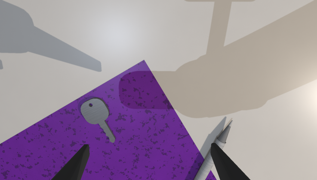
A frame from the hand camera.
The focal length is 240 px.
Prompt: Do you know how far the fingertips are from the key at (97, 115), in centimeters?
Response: 10.8 cm

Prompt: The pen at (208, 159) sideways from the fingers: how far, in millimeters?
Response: right: 63 mm

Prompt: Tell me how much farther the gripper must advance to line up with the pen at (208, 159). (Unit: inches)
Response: 3.1 in

